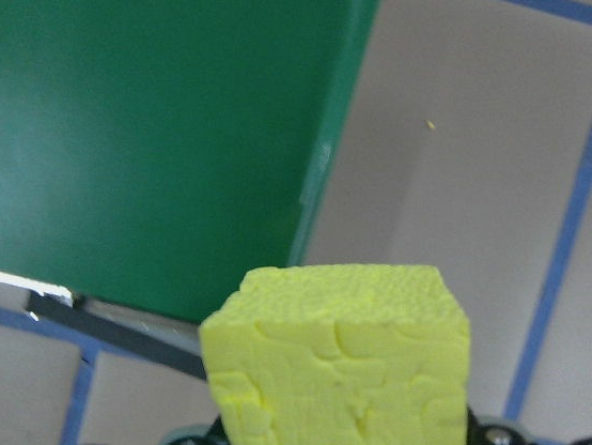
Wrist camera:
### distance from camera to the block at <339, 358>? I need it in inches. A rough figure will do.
4 inches

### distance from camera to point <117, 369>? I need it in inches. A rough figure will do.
11 inches

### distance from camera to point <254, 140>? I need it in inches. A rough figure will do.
8 inches

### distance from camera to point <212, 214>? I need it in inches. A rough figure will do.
8 inches

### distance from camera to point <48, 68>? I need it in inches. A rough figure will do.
8 inches

